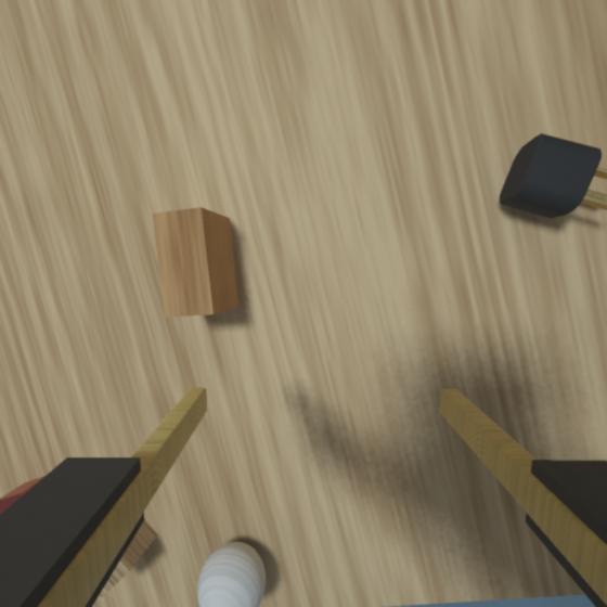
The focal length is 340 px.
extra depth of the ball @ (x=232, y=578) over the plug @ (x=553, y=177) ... 4.3 centimetres.
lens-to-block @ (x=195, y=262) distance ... 16.7 centimetres.
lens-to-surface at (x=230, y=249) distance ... 19.6 centimetres.
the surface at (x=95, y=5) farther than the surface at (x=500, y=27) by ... 3.3 centimetres.
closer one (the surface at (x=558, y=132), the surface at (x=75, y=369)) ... The surface at (x=558, y=132).
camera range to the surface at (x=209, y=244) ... 17.0 centimetres.
